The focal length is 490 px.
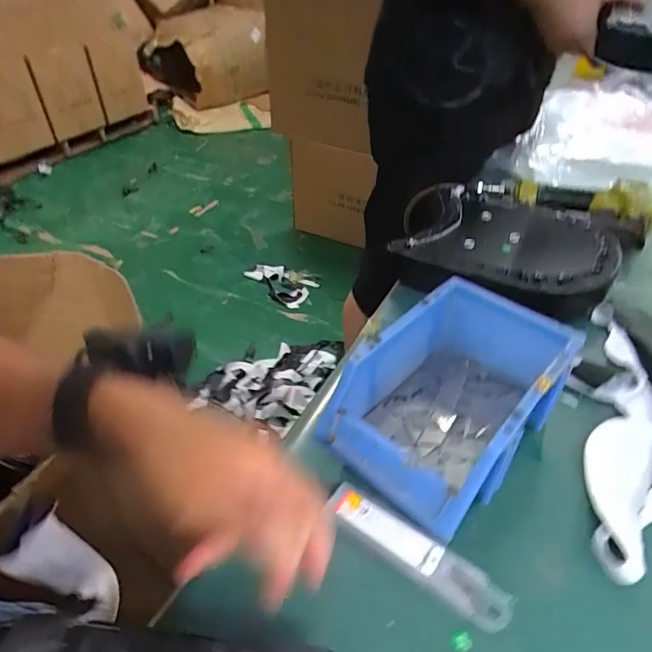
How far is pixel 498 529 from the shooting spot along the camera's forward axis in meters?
0.336

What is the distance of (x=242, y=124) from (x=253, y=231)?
0.980 m

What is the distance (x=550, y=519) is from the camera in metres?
0.342

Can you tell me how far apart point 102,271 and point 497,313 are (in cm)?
85.2

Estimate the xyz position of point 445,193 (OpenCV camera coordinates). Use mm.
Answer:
(155, -173, 633)

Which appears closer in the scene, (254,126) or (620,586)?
(620,586)

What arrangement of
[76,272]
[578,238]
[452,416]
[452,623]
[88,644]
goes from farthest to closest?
1. [76,272]
2. [578,238]
3. [452,416]
4. [452,623]
5. [88,644]

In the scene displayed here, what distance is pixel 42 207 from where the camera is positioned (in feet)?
7.397

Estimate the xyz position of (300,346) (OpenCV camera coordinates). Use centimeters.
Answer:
(-7.7, 6.3, 149.8)

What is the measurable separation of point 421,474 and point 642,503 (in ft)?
0.535

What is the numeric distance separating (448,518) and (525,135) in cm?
71.8

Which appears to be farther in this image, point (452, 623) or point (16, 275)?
point (16, 275)

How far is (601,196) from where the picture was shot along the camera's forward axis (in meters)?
0.630

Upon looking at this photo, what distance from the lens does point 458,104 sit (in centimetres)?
71.0

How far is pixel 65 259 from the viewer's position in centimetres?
104.2

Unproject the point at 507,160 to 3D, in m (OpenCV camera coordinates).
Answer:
(0.314, -0.286, 0.839)

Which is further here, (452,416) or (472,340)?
(472,340)

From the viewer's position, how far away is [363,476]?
33.9 cm

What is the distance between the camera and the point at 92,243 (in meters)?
2.091

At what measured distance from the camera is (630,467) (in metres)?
0.359

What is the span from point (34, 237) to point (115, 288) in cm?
141.6

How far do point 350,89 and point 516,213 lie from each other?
1.069 meters

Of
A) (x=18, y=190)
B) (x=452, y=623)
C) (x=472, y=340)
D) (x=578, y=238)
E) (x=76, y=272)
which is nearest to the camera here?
(x=452, y=623)
